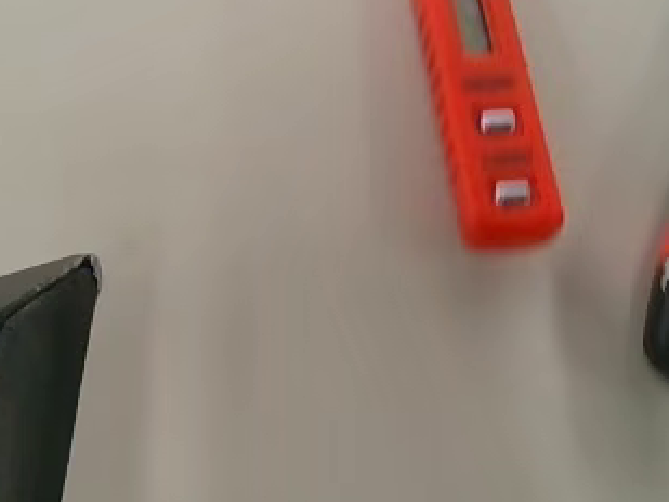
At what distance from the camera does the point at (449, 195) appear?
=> That's 0.158 m.
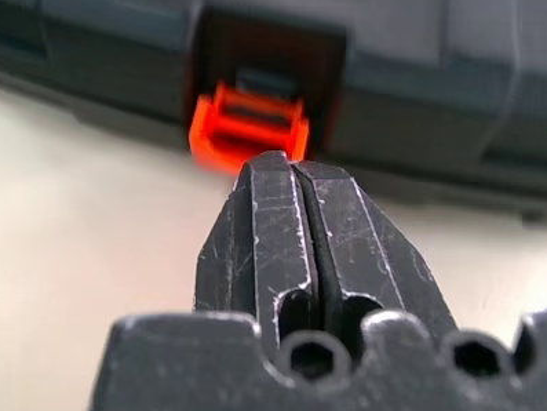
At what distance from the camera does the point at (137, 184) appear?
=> That's 0.177 m.
